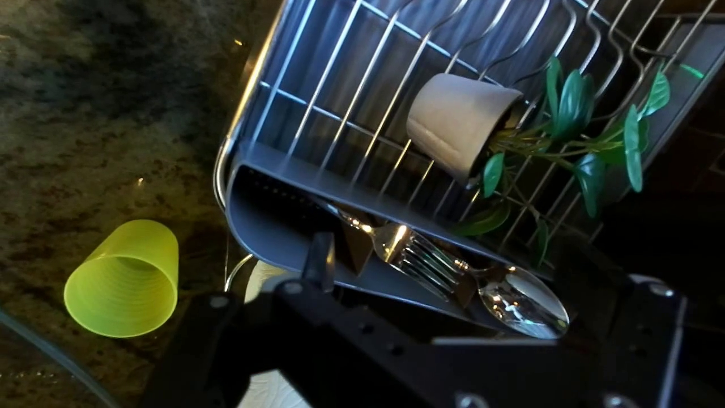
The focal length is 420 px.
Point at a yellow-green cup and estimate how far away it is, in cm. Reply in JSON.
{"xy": [128, 277], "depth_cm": 36.9}
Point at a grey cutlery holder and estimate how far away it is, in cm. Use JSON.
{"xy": [283, 170], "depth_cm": 25.9}
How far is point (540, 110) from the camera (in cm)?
37.8
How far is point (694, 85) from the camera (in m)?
0.343
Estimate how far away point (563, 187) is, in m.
0.419
